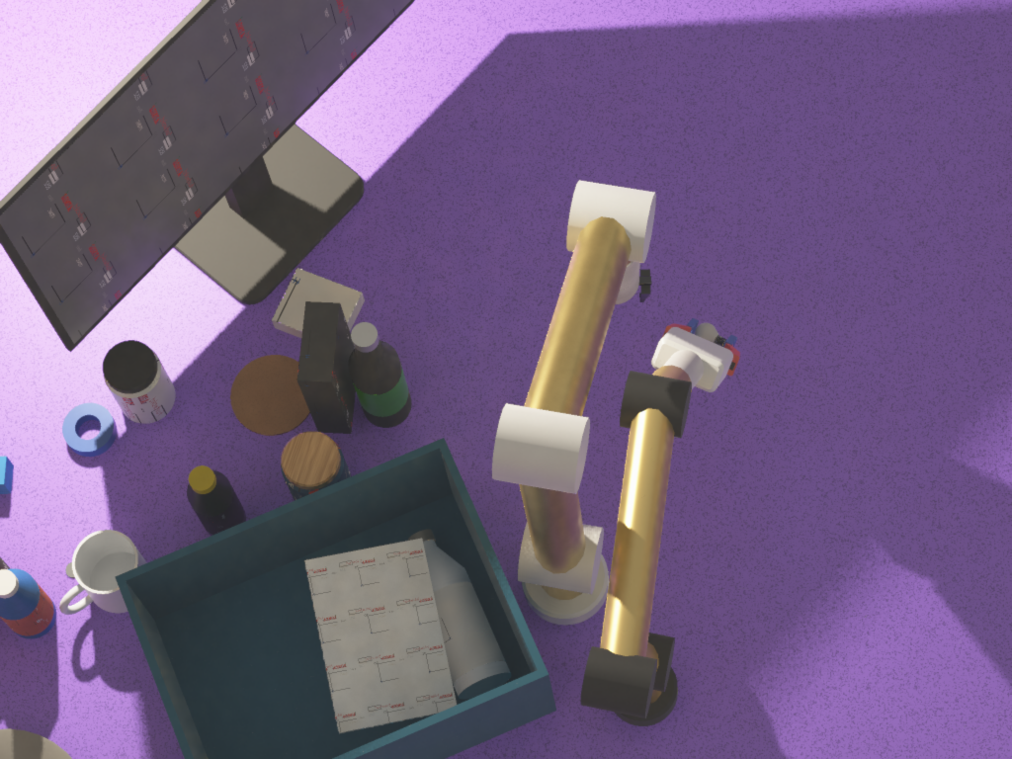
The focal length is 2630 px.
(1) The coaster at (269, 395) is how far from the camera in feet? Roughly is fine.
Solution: 10 ft
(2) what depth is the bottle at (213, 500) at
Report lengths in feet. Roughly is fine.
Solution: 10 ft
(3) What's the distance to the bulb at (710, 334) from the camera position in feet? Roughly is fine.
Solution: 10 ft
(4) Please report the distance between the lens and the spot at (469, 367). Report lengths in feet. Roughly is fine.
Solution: 10 ft
